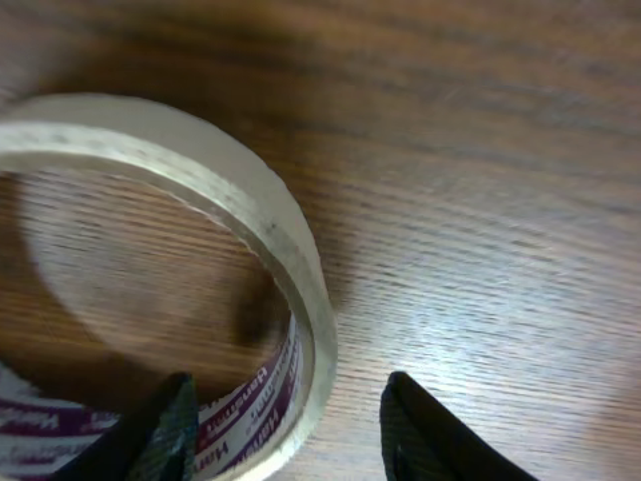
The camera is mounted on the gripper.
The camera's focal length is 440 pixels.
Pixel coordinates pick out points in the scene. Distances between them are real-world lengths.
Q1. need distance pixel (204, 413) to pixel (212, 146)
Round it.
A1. ~7 cm

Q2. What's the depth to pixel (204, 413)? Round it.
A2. ~11 cm

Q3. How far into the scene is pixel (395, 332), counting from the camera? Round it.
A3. ~11 cm

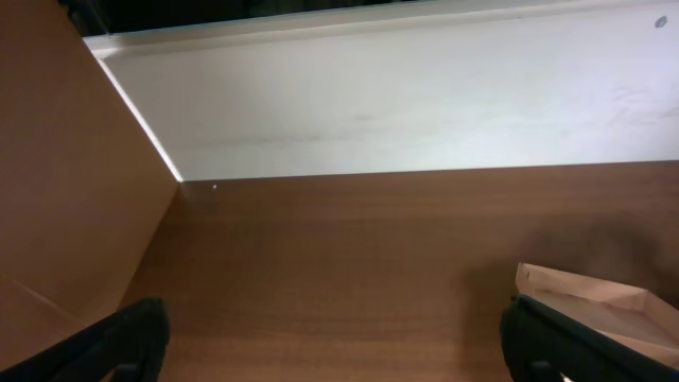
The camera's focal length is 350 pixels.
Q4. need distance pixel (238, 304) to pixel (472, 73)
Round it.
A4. ~66 cm

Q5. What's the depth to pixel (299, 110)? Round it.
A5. ~77 cm

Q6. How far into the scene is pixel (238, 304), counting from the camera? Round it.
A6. ~68 cm

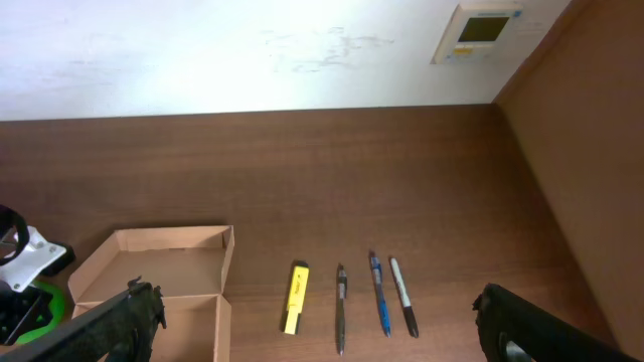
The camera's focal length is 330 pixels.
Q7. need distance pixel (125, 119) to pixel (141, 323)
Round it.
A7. ~76 cm

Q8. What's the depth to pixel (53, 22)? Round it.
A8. ~52 cm

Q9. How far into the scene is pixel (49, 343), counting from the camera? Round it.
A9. ~6 cm

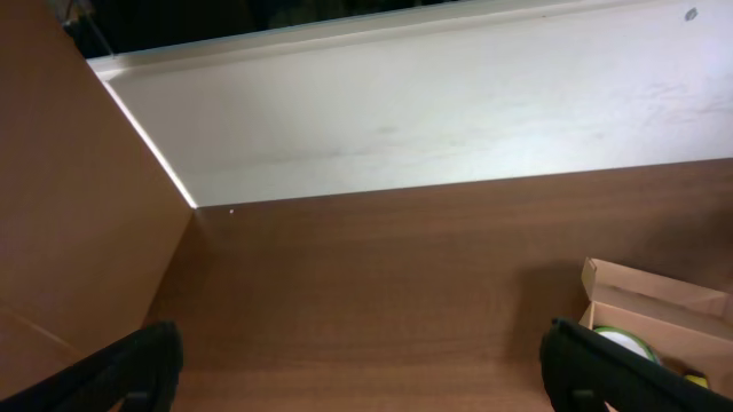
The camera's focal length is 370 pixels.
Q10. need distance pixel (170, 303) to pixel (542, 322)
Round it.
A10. ~72 cm

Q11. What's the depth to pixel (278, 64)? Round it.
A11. ~70 cm

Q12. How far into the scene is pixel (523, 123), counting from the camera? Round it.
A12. ~77 cm

